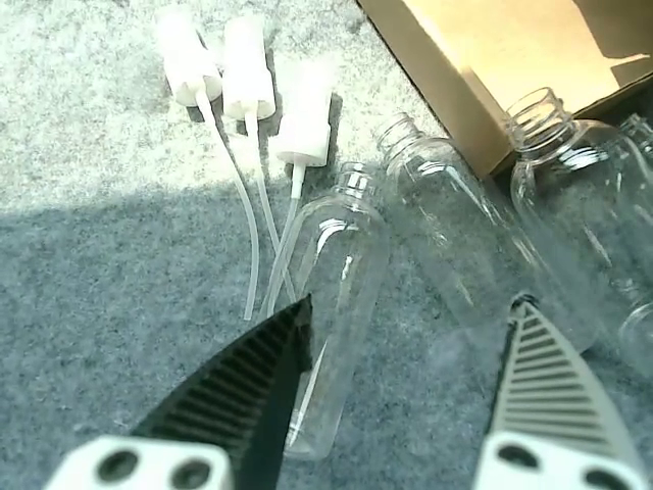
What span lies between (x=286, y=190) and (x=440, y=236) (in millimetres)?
72

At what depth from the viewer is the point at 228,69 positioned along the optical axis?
0.677 feet

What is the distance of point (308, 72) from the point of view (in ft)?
0.71

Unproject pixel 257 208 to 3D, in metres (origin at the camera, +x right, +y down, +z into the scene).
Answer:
(-0.031, -0.016, 0.211)

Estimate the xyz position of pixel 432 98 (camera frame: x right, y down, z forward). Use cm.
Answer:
(4.7, -6.5, 20.5)

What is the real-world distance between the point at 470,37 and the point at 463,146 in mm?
58

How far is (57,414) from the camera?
20.1 centimetres

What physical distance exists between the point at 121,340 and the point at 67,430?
0.143ft

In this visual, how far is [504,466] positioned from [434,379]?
127 millimetres

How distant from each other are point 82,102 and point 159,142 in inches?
1.75

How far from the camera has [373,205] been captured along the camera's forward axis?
209mm

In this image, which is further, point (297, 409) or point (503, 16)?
point (503, 16)

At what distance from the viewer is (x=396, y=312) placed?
201 mm

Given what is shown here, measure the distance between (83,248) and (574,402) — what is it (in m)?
0.20

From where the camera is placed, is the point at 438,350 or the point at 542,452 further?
the point at 438,350

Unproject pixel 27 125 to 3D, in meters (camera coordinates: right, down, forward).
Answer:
(-0.144, -0.058, 0.223)

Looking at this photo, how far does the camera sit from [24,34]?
23.1 cm

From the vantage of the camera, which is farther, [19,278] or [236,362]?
[19,278]

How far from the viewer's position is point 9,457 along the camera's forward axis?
199 mm

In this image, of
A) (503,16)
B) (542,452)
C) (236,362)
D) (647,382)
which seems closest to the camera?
(542,452)

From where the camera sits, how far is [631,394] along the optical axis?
0.19m

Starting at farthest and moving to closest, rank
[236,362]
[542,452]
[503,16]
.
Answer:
[503,16], [236,362], [542,452]

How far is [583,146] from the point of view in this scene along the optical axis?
15.5 centimetres
